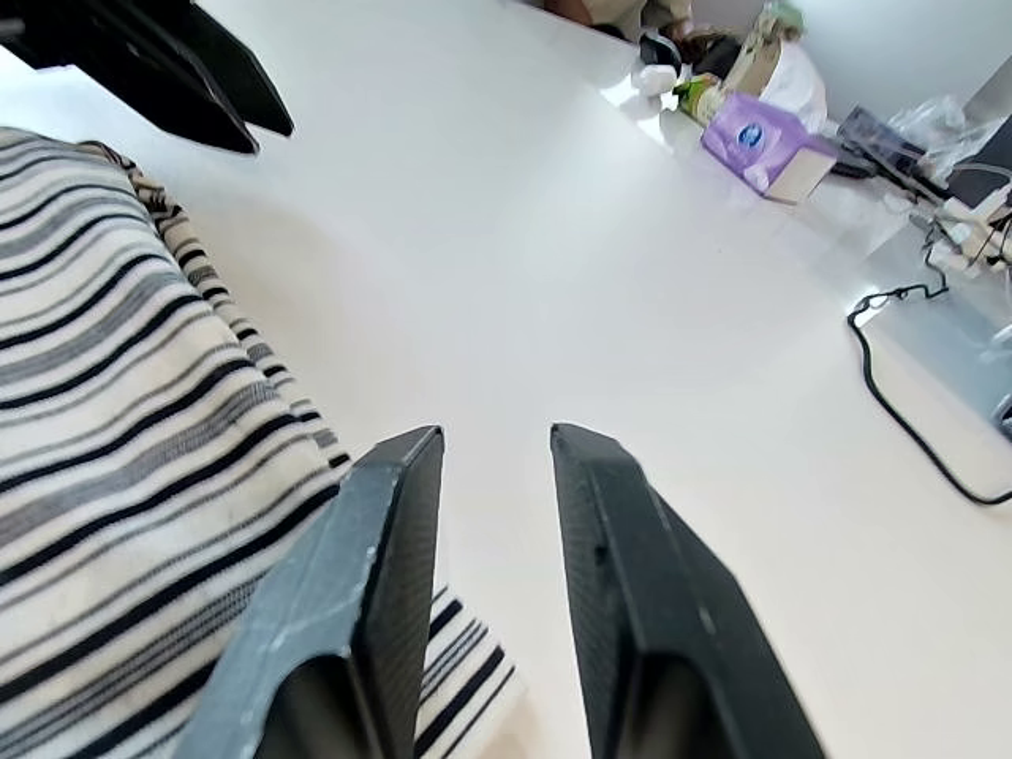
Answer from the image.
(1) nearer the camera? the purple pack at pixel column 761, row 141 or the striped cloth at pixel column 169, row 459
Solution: the striped cloth
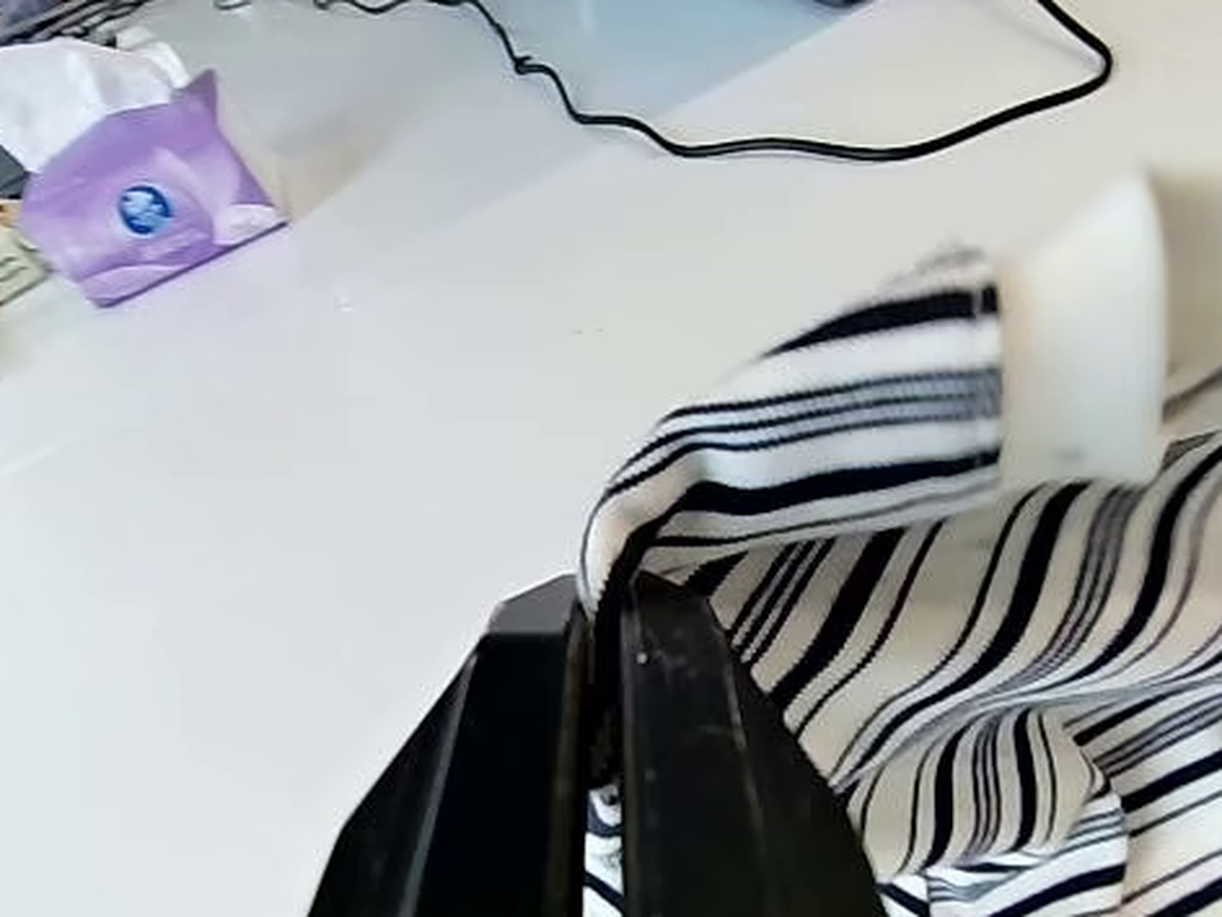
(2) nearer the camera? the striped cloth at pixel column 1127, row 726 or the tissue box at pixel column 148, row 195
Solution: the striped cloth
